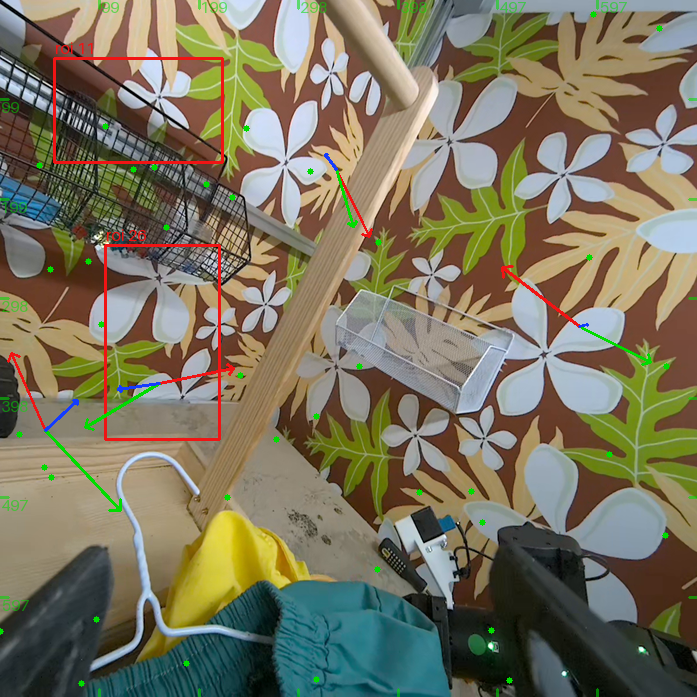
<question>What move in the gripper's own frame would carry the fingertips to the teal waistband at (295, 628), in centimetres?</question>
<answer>left by 0.7, down by 15.9, forward by 7.5</answer>
